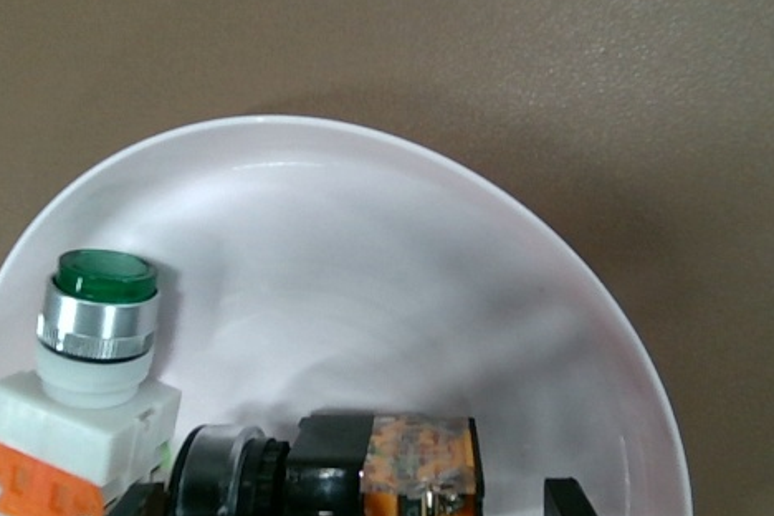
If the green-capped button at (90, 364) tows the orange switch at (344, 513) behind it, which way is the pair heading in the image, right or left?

left

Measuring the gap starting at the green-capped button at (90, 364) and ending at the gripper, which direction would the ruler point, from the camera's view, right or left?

right

